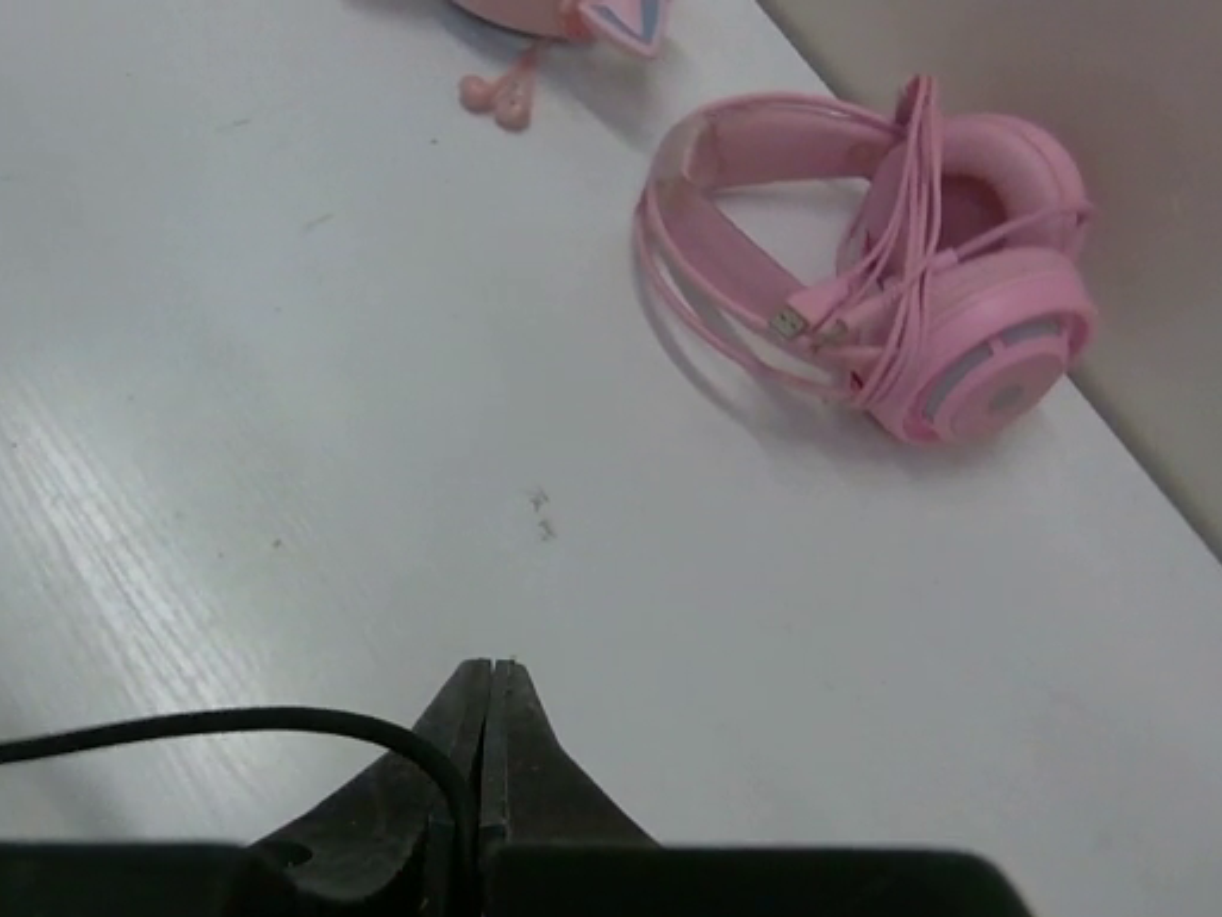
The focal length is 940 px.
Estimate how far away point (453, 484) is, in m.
0.41
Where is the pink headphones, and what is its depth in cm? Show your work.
Position in the image: (954, 310)
Endpoints: (659, 148), (1090, 334)
Apparent size = √((1090 − 659)² + (334 − 148)²) = 469 px
Actual size ≈ 21.4 cm
Distance from the camera = focal length × actual size ÷ apparent size = 940 × 21.4 ÷ 469 = 42.9 cm
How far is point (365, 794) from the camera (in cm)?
9.1
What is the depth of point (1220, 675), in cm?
47.9
